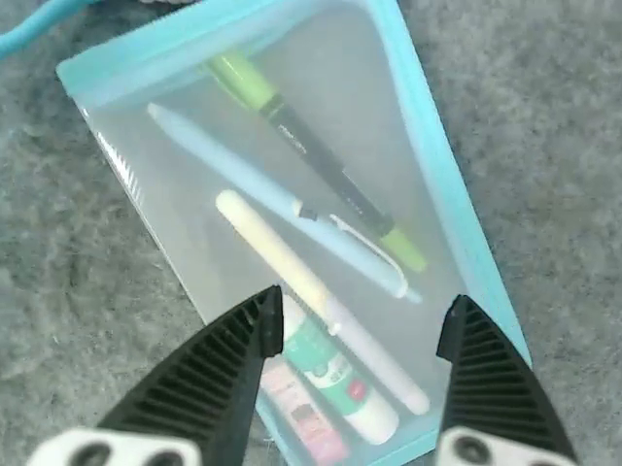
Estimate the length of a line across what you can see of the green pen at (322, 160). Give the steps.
Real size ~ 13.0 cm
Edges: (217, 55), (426, 264)
Size in pixels = sqrt((426 - 217)**2 + (264 - 55)**2) = 296 px
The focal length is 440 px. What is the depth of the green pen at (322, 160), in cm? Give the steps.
Distance = focal length * real size / size in pixels = 440 * 13.0 / 296 = 19.3 cm
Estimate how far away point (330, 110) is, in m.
0.191
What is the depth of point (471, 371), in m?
0.096
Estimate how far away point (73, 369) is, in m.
0.198
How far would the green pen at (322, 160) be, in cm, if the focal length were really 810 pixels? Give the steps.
Distance = focal length * real size / size in pixels = 810 * 13.0 / 296 = 35.6 cm
